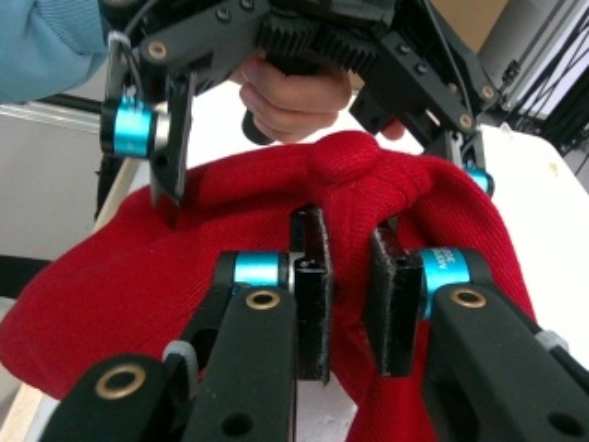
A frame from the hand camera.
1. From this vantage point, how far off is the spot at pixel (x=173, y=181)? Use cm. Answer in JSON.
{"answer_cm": 13.1}
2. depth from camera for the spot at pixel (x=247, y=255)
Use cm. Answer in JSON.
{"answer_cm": 8.4}
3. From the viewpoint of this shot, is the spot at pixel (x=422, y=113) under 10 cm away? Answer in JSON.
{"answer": false}
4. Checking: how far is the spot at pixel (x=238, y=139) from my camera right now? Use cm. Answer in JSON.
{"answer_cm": 43.2}
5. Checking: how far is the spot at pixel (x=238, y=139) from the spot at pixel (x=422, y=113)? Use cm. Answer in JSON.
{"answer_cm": 29.4}
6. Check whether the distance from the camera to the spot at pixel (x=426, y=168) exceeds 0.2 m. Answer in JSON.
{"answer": false}
